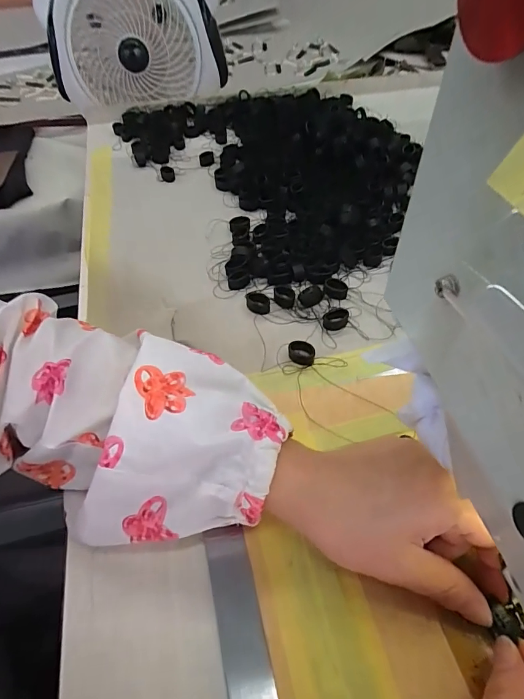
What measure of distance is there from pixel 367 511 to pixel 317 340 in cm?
14.6

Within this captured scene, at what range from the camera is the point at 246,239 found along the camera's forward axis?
0.390m

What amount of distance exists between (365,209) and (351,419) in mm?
219

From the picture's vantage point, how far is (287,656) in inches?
7.78

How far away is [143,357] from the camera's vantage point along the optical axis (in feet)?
0.715

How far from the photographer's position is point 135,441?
199 mm

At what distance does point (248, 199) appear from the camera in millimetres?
430

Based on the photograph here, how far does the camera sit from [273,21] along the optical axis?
1152mm

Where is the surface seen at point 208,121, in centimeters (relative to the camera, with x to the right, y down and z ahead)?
(-7.3, -31.3, 56.4)

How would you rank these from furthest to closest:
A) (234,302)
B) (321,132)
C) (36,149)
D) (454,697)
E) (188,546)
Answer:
(36,149), (321,132), (234,302), (188,546), (454,697)

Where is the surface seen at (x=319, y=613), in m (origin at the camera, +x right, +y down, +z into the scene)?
(0.029, 0.132, 0.206)

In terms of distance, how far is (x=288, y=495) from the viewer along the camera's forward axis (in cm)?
20.0

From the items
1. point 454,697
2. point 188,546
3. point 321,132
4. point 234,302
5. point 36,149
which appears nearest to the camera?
point 454,697

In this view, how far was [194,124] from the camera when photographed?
1.851 feet

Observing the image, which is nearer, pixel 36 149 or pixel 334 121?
pixel 334 121

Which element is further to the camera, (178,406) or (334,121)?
(334,121)

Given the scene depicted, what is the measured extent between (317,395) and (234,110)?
46.1 centimetres

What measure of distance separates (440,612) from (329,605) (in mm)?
55

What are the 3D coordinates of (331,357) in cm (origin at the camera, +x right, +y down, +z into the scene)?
(5.2, 0.6, 30.7)

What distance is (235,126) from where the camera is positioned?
1.846 ft

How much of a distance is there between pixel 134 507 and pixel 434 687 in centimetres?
16.7

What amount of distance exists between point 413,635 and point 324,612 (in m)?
0.045
